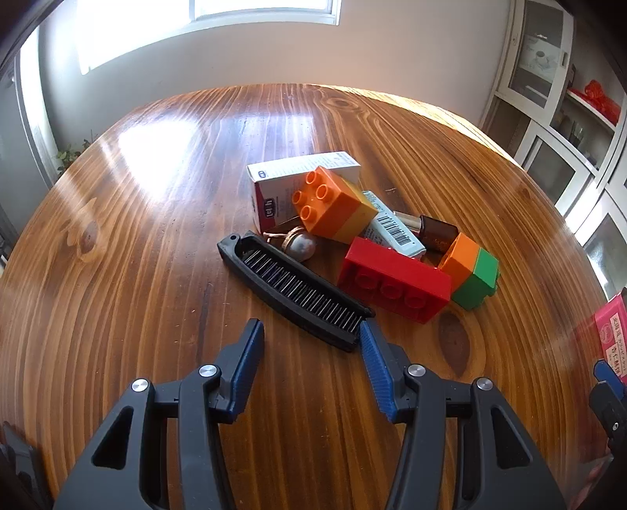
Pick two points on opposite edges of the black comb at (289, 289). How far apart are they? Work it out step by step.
Actual span ~ 3.1 cm
Edges: (276, 311), (305, 267)
Span in pixels = sqrt((305 - 276)**2 + (311 - 267)**2) = 53 px
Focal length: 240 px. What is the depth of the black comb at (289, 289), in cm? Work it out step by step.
Distance = focal length * actual span / span in pixels = 240 * 3.1 / 53 = 14.0 cm
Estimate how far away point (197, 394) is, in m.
0.063
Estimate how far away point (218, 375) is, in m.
0.075
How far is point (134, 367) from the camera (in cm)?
10.7
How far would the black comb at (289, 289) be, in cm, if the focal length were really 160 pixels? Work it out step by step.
Distance = focal length * actual span / span in pixels = 160 * 3.1 / 53 = 9.4 cm
